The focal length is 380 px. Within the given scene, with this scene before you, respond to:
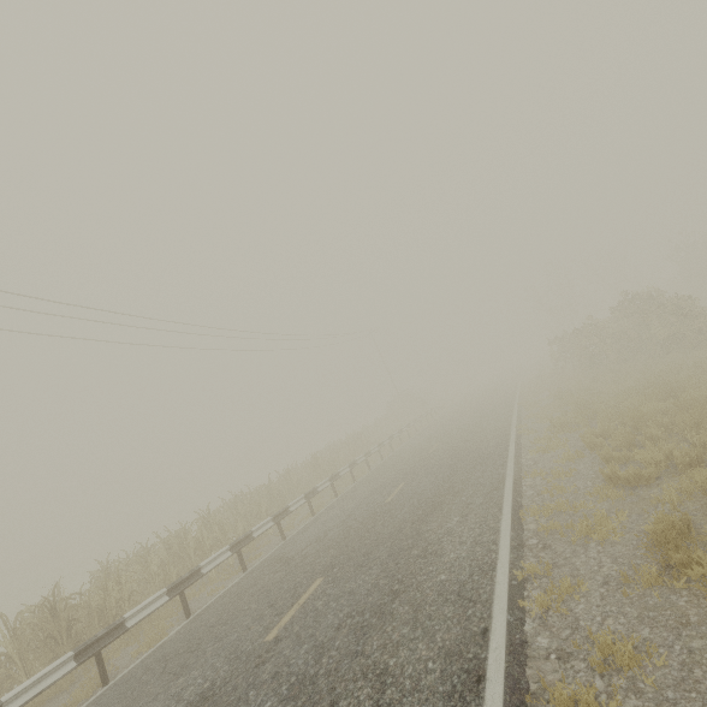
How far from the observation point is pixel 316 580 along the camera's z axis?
7.54m

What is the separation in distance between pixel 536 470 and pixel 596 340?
47.3 feet

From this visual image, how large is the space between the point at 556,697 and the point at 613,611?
4.69 ft

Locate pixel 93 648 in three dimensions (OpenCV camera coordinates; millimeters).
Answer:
(-4848, 5536, 7175)

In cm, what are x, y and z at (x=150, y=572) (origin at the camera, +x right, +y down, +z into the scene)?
(-586, 641, 1116)

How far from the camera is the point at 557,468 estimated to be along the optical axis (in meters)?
9.21

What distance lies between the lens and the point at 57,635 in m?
8.73

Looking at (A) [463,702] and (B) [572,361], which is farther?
(B) [572,361]

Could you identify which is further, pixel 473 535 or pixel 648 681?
pixel 473 535

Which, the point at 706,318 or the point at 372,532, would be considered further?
the point at 706,318

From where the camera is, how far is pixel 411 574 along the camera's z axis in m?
6.29

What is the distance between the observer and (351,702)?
3988 millimetres

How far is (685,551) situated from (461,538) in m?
3.43

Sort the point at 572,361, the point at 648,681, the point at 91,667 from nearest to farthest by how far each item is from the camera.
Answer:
the point at 648,681 < the point at 91,667 < the point at 572,361

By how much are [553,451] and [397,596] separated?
694 cm

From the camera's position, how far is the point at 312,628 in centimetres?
577

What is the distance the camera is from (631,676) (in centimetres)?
330

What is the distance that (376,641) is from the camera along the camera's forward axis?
4.85m

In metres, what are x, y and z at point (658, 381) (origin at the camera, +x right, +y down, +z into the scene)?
(10.14, 0.99, 12.62)

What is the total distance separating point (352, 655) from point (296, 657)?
95 cm

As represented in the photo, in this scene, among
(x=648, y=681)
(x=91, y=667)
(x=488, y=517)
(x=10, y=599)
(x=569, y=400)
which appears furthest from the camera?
(x=10, y=599)
